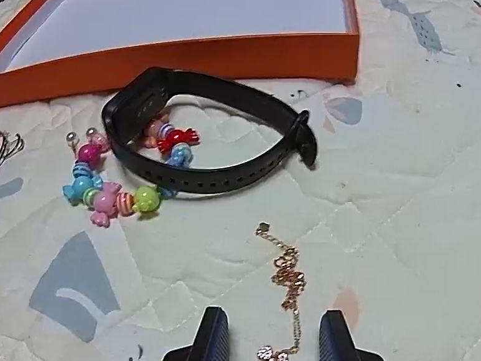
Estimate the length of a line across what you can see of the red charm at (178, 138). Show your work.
Physical size ≈ 2.1 cm
Edge pixels: (157, 145), (197, 133)
Size in the image = √((197 - 157)² + (145 - 133)²) = 42 px
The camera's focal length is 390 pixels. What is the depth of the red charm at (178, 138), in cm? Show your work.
Distance = focal length · physical size / size in the image = 390 · 2.1 / 42 = 19.5 cm
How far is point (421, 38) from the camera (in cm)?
23.1
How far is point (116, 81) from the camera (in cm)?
21.3
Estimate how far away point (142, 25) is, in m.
0.261
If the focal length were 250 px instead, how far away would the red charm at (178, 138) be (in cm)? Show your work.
Distance = focal length · physical size / size in the image = 250 · 2.1 / 42 = 12.5 cm
